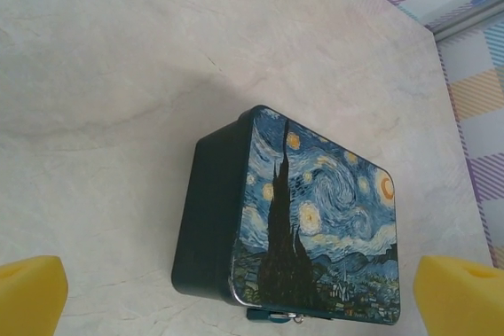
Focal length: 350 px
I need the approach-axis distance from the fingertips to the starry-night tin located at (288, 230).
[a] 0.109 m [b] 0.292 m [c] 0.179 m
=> [a] 0.109 m
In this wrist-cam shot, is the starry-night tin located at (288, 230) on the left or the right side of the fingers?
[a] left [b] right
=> [b] right
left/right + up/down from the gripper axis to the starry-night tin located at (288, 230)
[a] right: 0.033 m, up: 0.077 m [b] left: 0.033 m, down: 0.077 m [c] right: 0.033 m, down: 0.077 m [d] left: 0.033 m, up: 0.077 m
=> [c] right: 0.033 m, down: 0.077 m
